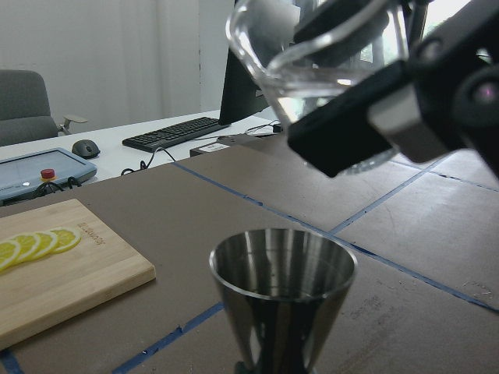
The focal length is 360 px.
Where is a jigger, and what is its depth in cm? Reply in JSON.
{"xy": [284, 280], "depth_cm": 14.7}
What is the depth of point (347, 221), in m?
0.581
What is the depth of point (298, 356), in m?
0.113
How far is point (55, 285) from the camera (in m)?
0.386
